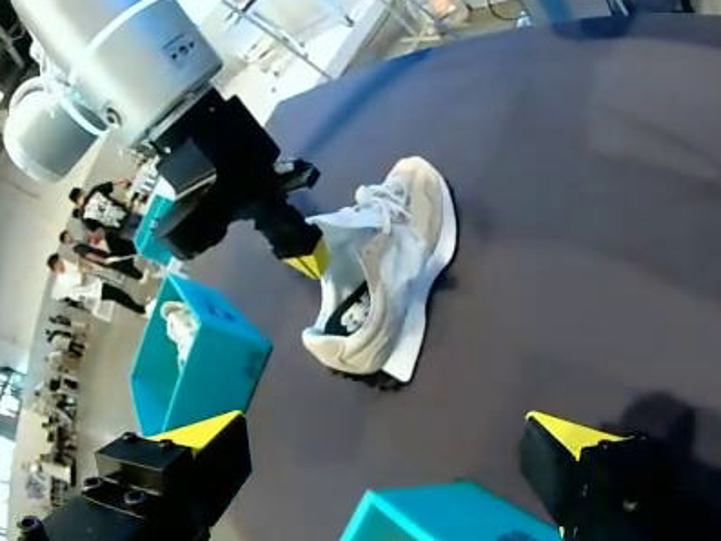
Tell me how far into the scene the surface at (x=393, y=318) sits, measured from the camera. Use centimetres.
Relative to the camera, the surface at (x=393, y=318) sits at a depth of 39.7 cm.
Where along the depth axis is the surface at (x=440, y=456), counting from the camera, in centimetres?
The surface at (x=440, y=456) lies at roughly 35.4 cm from the camera.
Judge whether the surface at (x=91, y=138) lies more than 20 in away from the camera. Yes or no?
no
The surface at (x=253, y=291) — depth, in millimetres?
The distance from the camera to the surface at (x=253, y=291) is 775 mm.
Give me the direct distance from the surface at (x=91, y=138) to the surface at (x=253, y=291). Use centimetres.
In the real scene, the surface at (x=91, y=138) and the surface at (x=253, y=291) are separated by 52.1 cm, point to point.
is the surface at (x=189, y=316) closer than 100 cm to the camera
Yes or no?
yes
